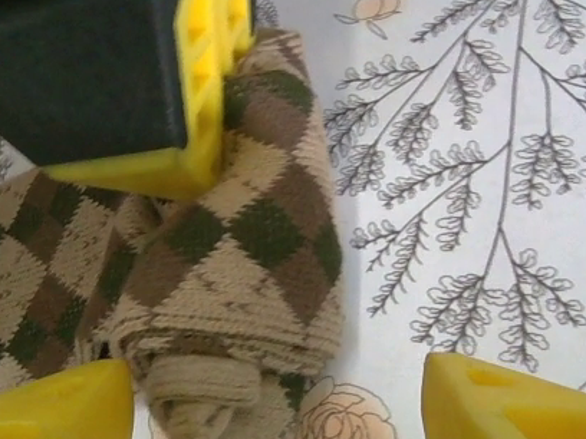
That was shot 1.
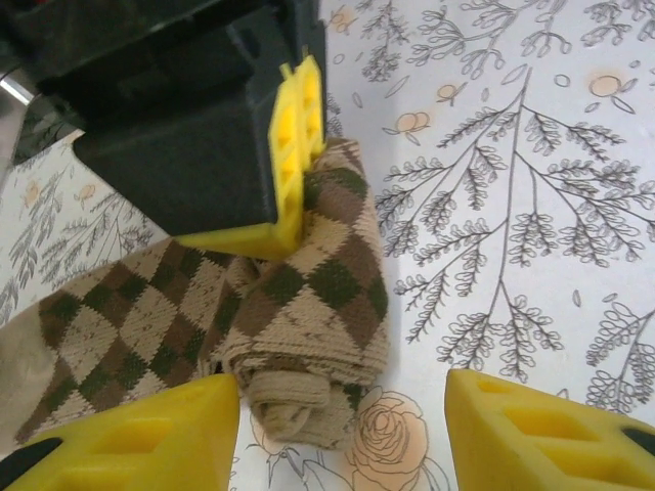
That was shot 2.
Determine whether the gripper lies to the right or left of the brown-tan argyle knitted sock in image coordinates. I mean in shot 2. Right
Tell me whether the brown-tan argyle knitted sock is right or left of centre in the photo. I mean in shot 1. Left
